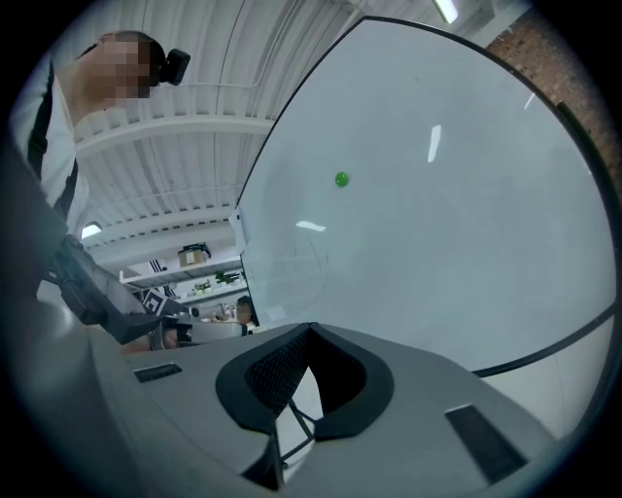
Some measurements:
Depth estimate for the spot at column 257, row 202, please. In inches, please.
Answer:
It's roughly 25.4 in from the lens.
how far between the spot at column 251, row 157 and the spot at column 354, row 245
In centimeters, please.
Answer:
Just about 219.1 cm.
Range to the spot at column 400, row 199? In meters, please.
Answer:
Looks like 0.230 m.
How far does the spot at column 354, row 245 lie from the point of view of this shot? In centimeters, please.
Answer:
It's roughly 30.9 cm from the lens.
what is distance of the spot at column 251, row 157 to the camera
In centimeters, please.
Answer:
Estimated at 181.9 cm.
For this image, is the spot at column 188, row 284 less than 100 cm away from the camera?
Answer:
No
